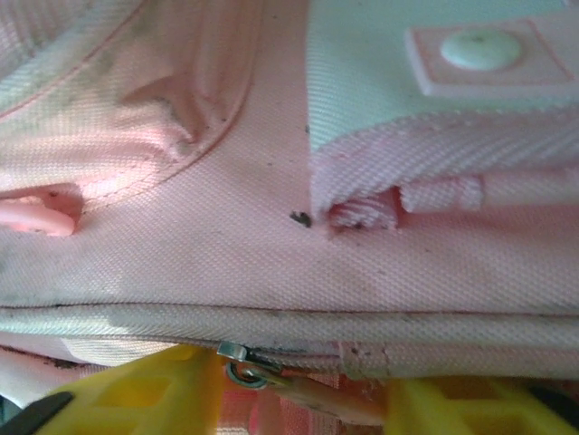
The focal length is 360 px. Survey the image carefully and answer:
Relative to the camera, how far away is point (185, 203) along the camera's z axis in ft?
0.28

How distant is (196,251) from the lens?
0.08 meters

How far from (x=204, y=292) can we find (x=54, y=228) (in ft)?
0.16

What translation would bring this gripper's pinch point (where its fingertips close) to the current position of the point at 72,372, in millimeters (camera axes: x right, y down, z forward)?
(-64, 9, 9)

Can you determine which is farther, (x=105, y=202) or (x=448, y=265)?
(x=105, y=202)

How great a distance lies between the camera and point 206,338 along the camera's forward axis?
7.5cm

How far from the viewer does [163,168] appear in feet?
0.29

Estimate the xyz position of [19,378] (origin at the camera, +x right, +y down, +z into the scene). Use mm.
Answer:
(-79, 46, 103)

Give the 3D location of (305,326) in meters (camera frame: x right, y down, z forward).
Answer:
(0.003, 0.020, 0.070)

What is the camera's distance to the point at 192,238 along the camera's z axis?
0.263 ft

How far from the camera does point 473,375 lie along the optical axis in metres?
0.06

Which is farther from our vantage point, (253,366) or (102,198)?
(102,198)

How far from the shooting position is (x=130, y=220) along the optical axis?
8.9 centimetres

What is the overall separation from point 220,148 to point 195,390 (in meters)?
0.06

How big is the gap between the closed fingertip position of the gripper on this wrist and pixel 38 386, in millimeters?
76

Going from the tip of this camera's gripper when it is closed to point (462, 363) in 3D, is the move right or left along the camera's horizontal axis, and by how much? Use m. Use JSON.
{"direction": "right", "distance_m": 0.029}

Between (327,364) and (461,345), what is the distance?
0.082ft

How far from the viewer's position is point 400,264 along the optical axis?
0.223ft

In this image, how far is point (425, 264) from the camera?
6.7 centimetres

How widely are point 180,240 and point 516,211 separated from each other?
0.228ft

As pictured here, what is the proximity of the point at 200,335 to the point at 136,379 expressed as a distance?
0.048ft

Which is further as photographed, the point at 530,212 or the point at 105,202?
the point at 105,202

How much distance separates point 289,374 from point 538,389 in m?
0.04

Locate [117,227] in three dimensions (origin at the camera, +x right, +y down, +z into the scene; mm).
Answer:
(-43, 2, 90)
